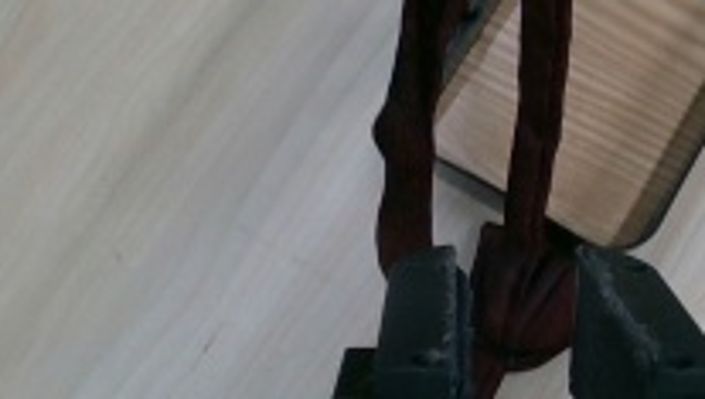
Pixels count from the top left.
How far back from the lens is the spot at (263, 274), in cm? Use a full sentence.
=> The distance from the camera to the spot at (263, 274) is 29.8 cm.
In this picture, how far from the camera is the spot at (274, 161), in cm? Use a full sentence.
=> The distance from the camera to the spot at (274, 161) is 30.9 cm.
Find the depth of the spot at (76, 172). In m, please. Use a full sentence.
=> The camera sees the spot at (76, 172) at a depth of 0.324 m.
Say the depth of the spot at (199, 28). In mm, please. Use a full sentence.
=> The spot at (199, 28) has a depth from the camera of 331 mm.
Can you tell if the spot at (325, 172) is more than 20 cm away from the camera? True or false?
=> True
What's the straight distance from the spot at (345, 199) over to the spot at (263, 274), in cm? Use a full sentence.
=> The spot at (345, 199) and the spot at (263, 274) are 4.4 cm apart.
